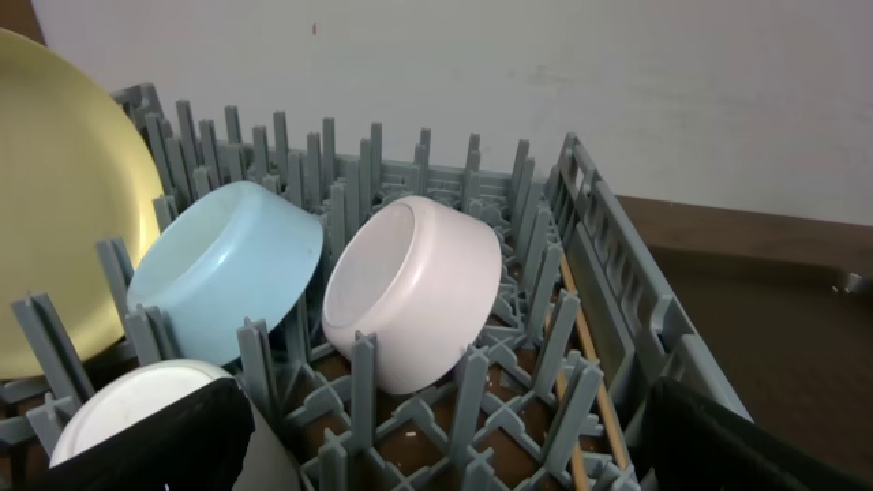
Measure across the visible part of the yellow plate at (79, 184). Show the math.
True size ≈ 17.6 cm
Edge pixels: (81, 72), (81, 356)
Apparent size = 356 − 72 = 284 px
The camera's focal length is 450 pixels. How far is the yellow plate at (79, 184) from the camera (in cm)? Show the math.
Depth = focal length × true size / apparent size = 450 × 17.6 / 284 = 27.9 cm
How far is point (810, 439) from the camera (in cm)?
29.0
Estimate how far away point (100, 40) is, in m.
0.549
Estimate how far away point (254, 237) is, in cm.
23.5
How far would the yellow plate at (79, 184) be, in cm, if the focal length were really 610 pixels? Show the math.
Depth = focal length × true size / apparent size = 610 × 17.6 / 284 = 37.8 cm
